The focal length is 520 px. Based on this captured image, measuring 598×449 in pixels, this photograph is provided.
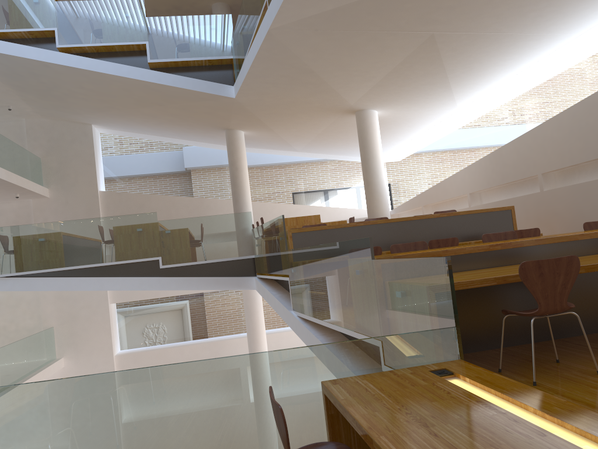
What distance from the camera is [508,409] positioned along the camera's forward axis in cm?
195

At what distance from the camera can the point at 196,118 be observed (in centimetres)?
1110

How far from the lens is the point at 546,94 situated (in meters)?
7.57

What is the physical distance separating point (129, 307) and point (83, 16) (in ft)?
23.4

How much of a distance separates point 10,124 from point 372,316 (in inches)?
478

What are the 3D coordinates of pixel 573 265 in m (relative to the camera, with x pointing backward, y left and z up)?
(-2.99, -1.58, -0.24)

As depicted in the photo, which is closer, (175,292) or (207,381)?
(207,381)

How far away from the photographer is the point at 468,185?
9.83m

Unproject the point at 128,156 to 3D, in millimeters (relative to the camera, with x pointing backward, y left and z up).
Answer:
(-13426, 4413, 1764)

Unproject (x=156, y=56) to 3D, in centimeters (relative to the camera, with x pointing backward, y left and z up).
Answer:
(-906, 249, 294)

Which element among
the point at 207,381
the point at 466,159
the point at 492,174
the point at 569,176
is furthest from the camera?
the point at 466,159

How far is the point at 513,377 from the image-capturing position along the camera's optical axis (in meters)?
3.09

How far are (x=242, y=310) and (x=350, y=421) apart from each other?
11.8 metres

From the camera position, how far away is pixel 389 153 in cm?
1377

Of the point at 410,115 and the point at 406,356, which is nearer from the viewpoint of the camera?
the point at 406,356

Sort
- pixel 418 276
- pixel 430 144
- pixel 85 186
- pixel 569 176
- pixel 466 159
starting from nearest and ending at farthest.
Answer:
1. pixel 418 276
2. pixel 569 176
3. pixel 466 159
4. pixel 430 144
5. pixel 85 186

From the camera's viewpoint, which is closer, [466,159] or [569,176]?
[569,176]

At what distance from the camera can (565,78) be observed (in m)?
7.15

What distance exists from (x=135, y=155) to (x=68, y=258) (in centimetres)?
545

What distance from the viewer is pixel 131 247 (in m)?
8.74

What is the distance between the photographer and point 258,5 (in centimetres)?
679

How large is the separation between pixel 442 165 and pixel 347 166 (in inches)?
146

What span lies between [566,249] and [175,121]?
934 centimetres
